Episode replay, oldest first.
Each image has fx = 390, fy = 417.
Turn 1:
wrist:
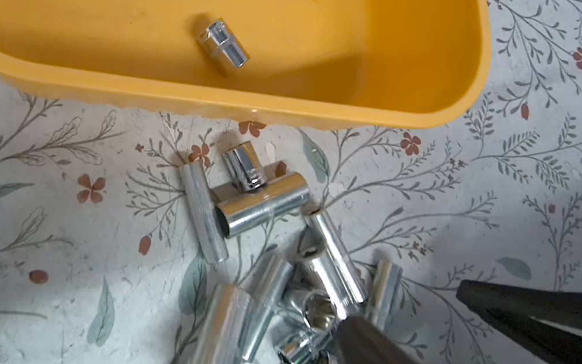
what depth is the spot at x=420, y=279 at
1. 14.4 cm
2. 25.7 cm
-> 2. 25.7 cm
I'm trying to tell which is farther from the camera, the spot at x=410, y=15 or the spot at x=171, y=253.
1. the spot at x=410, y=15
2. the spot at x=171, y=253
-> 1. the spot at x=410, y=15
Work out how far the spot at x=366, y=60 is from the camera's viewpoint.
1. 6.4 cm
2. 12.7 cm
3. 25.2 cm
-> 3. 25.2 cm
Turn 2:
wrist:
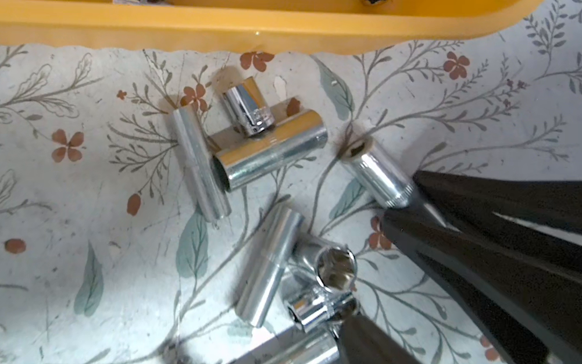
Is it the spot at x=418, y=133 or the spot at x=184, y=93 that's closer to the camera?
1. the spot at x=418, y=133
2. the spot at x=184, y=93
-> 2. the spot at x=184, y=93
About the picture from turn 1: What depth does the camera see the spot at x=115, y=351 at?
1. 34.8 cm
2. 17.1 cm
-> 2. 17.1 cm
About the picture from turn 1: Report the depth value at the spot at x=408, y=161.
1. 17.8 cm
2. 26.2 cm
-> 2. 26.2 cm
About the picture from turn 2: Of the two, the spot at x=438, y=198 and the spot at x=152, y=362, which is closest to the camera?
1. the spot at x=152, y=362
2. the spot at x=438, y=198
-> 1. the spot at x=152, y=362
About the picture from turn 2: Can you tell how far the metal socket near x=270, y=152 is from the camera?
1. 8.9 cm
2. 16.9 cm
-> 2. 16.9 cm
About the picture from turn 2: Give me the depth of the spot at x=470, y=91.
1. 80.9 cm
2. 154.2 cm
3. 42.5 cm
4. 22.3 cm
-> 4. 22.3 cm
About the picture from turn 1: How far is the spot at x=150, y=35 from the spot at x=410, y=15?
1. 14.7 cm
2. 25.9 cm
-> 1. 14.7 cm
